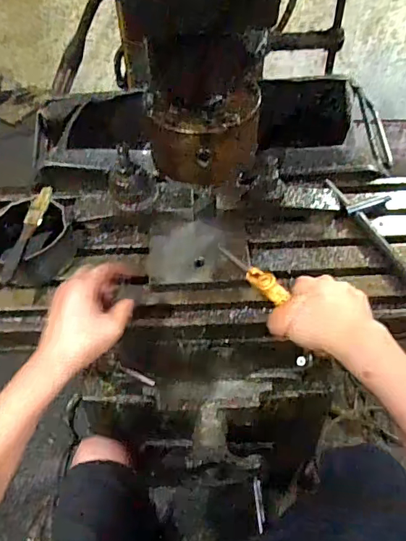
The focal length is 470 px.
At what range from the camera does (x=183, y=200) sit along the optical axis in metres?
0.63

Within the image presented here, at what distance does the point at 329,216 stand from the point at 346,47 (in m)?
1.28

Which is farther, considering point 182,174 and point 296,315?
point 182,174

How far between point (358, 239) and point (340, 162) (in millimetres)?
138

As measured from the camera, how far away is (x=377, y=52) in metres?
1.68

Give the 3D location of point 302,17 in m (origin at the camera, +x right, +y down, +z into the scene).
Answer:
(0.324, -0.828, 1.547)

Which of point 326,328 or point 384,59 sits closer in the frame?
point 326,328

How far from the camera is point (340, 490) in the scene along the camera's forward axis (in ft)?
2.33

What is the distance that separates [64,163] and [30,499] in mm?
928

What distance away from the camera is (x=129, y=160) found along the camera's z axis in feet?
1.90

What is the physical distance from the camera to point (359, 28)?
5.265 feet

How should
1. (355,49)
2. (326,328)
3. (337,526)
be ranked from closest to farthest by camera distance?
(326,328) < (337,526) < (355,49)

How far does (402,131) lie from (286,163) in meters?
1.50

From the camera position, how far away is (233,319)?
22.63 inches

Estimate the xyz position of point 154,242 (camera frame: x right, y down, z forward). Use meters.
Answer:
(-0.065, -0.037, 0.612)

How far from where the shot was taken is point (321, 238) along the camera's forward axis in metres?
0.65

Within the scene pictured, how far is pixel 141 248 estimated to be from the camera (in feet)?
2.13

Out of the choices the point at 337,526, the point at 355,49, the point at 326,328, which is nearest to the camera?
the point at 326,328

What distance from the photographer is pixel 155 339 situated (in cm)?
59.2

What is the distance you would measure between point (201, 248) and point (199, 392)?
0.25 m

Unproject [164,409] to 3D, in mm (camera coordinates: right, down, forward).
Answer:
(-58, 209, 695)

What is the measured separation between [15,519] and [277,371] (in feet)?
3.02
